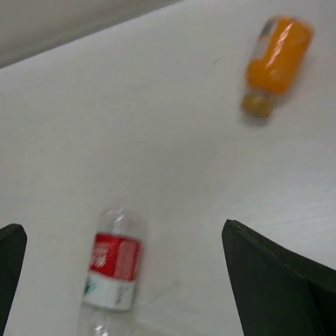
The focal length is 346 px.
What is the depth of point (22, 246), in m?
0.146
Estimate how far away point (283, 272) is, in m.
0.088
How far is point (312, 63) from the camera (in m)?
0.458
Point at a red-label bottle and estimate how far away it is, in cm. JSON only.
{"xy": [112, 272], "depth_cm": 42.1}
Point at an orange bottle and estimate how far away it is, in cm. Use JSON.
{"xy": [276, 58], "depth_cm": 42.0}
